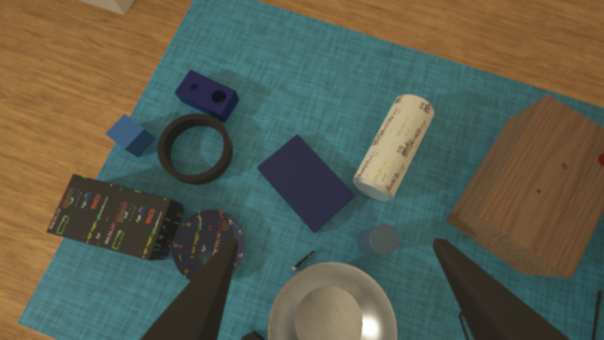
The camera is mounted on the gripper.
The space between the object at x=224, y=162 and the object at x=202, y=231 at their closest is 3.7 centimetres.
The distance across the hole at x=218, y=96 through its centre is 2.0 centimetres.
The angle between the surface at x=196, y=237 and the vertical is 90°.
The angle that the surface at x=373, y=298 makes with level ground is 50°.
